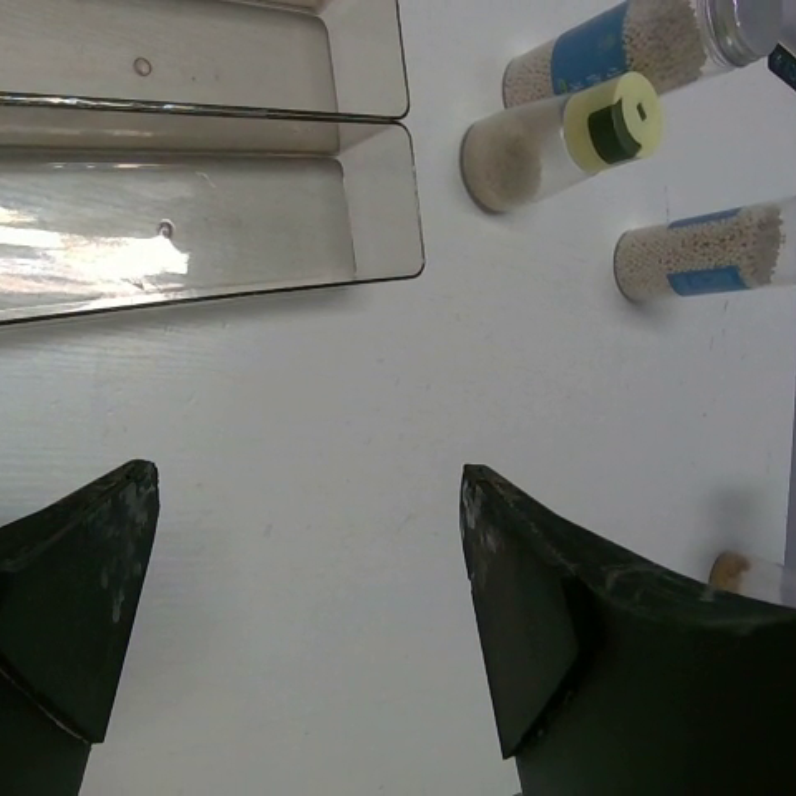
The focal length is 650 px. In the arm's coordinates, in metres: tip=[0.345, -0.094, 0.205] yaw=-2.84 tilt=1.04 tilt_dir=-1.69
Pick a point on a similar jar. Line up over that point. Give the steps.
Similar jar: at (531, 150)
Going straight down, the gripper lands at: (87, 447)
Error right in the picture ~ 0.237 m
Error up in the picture ~ 0.175 m
Picture right, in the arm's axes = (cos(yaw), sin(yaw)) = (cos(-2.84), sin(-2.84)) = (-0.955, -0.297)
Picture up, in the arm's axes = (-sin(yaw), cos(yaw)) = (0.297, -0.955)
Move = error right * picture right + error up * picture up = 0.237 * (-0.955, -0.297) + 0.175 * (0.297, -0.955) = (-0.174, -0.238) m
Target = tip + move = (0.345, -0.094) + (-0.174, -0.238) = (0.171, -0.332) m
Length of the move = sqrt((-0.174)**2 + (-0.238)**2) = 0.295 m
Lined up before the move (within 0.02 m)? 0.295 >= 0.02, so no
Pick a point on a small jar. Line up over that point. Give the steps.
Small jar: at (679, 42)
Going straight down, the gripper lands at: (87, 447)
Error right in the picture ~ 0.274 m
Error up in the picture ~ 0.220 m
Picture right, in the arm's axes = (cos(yaw), sin(yaw)) = (cos(-2.84), sin(-2.84)) = (-0.955, -0.297)
Picture up, in the arm's axes = (-sin(yaw), cos(yaw)) = (0.297, -0.955)
Move = error right * picture right + error up * picture up = 0.274 * (-0.955, -0.297) + 0.220 * (0.297, -0.955) = (-0.196, -0.291) m
Target = tip + move = (0.345, -0.094) + (-0.196, -0.291) = (0.149, -0.385) m
Length of the move = sqrt((-0.196)**2 + (-0.291)**2) = 0.351 m
Lined up before the move (within 0.02 m)? 0.351 >= 0.02, so no
